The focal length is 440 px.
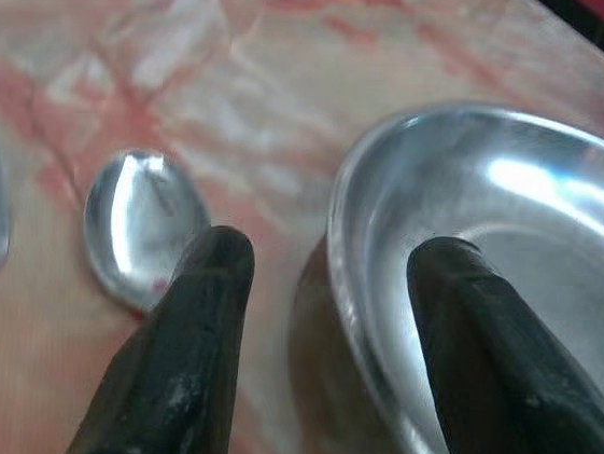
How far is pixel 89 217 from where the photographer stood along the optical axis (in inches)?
5.41

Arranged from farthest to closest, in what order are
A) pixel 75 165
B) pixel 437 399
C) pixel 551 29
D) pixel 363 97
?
1. pixel 551 29
2. pixel 363 97
3. pixel 75 165
4. pixel 437 399

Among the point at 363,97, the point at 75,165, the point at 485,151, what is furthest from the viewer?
the point at 363,97

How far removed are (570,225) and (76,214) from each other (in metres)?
0.203

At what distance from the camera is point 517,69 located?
313 mm

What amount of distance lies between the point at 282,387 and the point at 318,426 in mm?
15

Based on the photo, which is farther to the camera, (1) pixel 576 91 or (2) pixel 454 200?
(1) pixel 576 91

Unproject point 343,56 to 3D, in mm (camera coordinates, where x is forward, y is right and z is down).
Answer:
(267, 25, -103)

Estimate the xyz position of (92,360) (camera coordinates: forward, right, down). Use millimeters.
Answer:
(122, -59, 38)

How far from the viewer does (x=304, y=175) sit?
189 millimetres

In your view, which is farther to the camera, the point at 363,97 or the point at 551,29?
the point at 551,29

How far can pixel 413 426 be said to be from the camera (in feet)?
0.310

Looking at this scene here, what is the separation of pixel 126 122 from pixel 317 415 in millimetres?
141

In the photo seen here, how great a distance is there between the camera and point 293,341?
138mm

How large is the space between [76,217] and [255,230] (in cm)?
6.2

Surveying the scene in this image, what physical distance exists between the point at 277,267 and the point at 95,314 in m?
0.060

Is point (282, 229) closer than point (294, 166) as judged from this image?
Yes

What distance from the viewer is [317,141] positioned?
0.676 ft

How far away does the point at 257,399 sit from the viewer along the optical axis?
0.408 feet

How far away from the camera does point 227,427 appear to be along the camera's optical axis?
0.074 m

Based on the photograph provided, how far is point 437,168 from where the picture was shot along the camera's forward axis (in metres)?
0.179

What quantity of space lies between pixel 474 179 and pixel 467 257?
0.109 metres

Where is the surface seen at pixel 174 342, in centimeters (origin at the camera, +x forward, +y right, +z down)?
(6.3, -1.8, 1.7)
